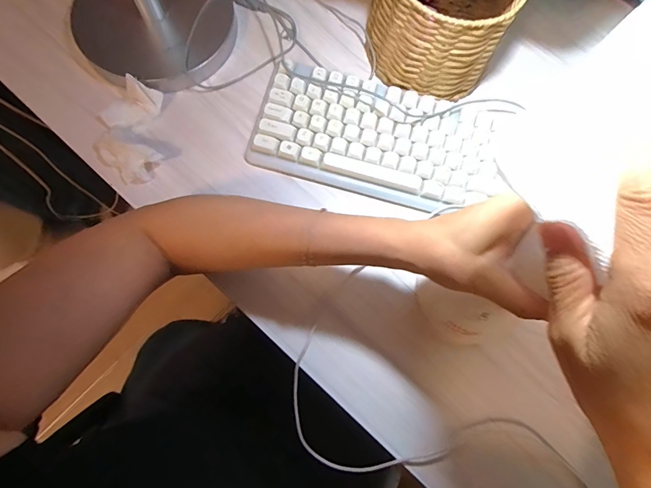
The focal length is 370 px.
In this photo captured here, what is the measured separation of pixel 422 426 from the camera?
0.342m

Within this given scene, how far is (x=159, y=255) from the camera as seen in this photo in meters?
0.293

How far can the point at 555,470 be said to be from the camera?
329 mm

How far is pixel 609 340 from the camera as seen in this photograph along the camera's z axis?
144 mm

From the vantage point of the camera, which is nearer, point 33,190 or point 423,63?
point 423,63

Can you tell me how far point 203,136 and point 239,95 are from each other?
0.065 metres

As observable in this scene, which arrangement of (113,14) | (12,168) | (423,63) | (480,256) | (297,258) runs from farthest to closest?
(12,168)
(113,14)
(423,63)
(297,258)
(480,256)

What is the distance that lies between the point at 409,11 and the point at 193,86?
243 mm

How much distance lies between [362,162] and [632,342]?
287 millimetres

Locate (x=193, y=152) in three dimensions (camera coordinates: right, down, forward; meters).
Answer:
(-0.146, -0.102, 0.410)

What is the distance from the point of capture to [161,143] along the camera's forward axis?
1.316ft

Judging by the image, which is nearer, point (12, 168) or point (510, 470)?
point (510, 470)

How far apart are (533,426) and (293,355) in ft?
0.763

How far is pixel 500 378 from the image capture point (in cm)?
35.7

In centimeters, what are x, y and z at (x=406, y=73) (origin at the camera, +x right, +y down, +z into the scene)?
(8.8, -18.7, 40.3)

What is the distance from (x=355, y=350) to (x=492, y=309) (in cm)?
13.9

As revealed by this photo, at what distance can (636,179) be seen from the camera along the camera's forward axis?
0.144 metres

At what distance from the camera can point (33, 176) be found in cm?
78.9

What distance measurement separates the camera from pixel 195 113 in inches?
16.32

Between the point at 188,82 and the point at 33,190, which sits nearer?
the point at 188,82

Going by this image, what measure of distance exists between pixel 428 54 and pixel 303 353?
322 mm

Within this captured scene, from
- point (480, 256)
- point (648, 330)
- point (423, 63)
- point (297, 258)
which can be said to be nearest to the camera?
point (648, 330)

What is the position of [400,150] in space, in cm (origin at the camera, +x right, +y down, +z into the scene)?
(8.0, -10.0, 39.3)
